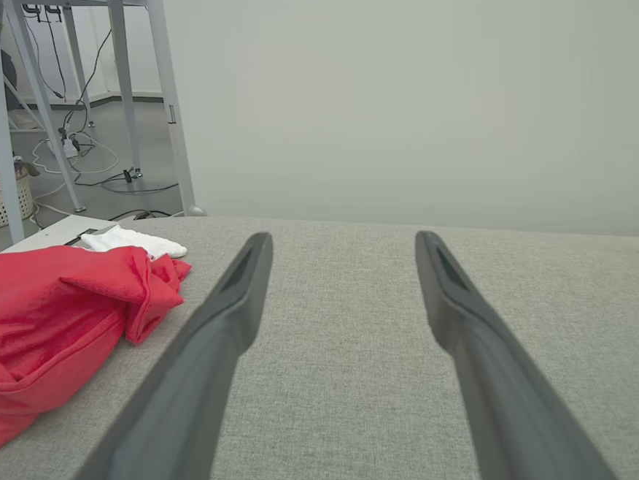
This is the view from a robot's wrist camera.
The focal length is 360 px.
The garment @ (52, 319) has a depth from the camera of 25.0 cm.
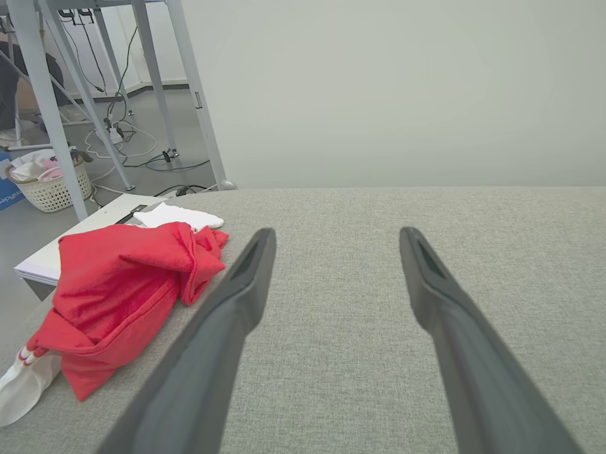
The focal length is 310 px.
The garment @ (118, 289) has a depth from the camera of 26.1 cm.
